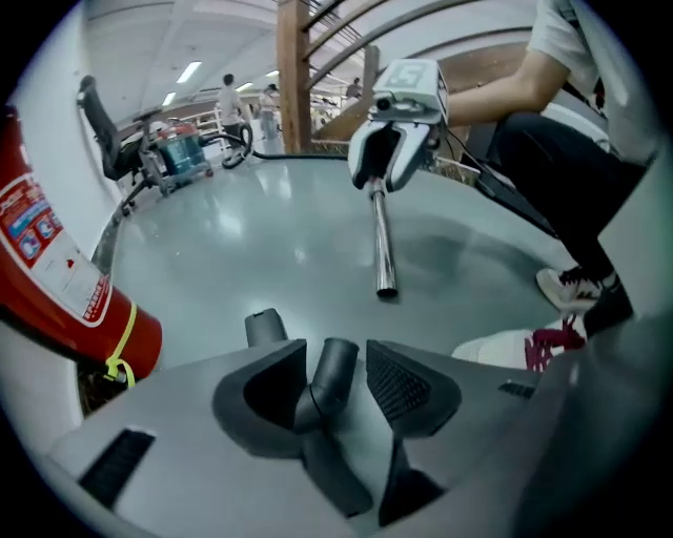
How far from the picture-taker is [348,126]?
2.691 feet

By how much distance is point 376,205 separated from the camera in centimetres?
39.7

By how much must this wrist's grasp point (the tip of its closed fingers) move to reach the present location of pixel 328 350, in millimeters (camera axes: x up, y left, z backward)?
(-33, 15, -41)

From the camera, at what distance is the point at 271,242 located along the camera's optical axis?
13.02 inches

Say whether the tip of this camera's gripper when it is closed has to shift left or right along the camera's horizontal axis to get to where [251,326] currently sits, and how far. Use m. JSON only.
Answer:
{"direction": "left", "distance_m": 0.117}

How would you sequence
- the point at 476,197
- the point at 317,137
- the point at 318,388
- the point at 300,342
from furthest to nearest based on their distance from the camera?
the point at 317,137, the point at 476,197, the point at 318,388, the point at 300,342

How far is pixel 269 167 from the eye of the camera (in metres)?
0.838

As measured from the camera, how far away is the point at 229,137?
0.860m

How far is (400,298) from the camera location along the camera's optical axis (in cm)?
23.6

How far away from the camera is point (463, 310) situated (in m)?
0.215

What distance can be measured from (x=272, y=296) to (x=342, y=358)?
14.9 cm

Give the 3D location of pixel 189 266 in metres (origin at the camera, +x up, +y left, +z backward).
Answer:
(-0.001, 0.328, -0.282)

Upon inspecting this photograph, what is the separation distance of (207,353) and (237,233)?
0.938ft

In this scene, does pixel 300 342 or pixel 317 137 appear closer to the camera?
pixel 300 342

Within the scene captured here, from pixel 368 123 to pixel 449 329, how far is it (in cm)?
33.2

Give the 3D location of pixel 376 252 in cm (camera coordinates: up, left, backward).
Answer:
(2.5, -7.6, -28.4)

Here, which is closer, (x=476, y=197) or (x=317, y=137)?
(x=476, y=197)

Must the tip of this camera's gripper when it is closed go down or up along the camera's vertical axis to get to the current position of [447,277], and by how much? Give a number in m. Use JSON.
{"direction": "up", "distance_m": 0.031}

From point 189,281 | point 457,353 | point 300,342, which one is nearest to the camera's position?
point 300,342

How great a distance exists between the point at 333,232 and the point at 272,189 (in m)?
0.387

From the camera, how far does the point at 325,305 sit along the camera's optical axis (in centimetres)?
22.9

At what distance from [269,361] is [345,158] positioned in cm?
110.3

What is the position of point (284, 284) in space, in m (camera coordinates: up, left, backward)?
(-0.030, 0.085, -0.255)

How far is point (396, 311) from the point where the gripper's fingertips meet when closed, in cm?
14.0

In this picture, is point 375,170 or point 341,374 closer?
point 341,374

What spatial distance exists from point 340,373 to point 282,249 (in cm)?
25.3

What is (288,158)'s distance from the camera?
99.1cm
